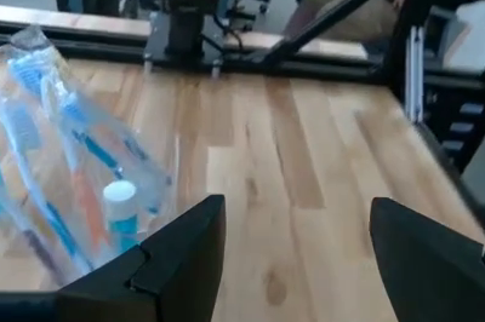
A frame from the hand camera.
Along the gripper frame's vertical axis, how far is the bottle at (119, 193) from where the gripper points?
down 0.072 meters

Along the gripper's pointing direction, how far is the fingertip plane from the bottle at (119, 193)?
0.165 meters

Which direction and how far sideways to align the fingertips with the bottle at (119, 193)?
left 0.119 meters

